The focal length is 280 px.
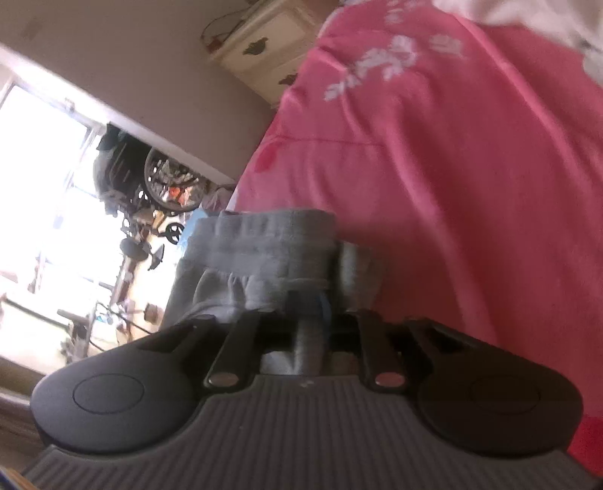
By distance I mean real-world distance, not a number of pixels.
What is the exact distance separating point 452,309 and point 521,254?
0.043 meters

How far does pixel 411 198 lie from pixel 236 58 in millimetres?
938

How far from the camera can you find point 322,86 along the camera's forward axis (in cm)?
26.7

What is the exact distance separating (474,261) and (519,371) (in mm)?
75

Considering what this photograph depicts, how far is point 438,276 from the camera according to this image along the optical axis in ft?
0.409

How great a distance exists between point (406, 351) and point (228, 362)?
5.0cm

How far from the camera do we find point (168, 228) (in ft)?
5.324

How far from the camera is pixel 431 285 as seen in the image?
12.6 cm

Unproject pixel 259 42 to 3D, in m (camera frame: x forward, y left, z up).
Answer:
(0.692, 0.143, 0.599)

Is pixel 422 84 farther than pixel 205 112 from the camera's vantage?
No

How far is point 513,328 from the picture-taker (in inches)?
3.59

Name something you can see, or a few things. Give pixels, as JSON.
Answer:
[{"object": "grey band", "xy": [264, 241]}]

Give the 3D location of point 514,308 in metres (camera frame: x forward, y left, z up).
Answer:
(0.094, -0.092, -0.032)

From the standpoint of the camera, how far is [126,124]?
0.893 m

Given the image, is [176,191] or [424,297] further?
[176,191]

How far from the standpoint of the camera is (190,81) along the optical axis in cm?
93.2

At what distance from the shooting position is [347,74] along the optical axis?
243mm

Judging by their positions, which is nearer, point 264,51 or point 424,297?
point 424,297
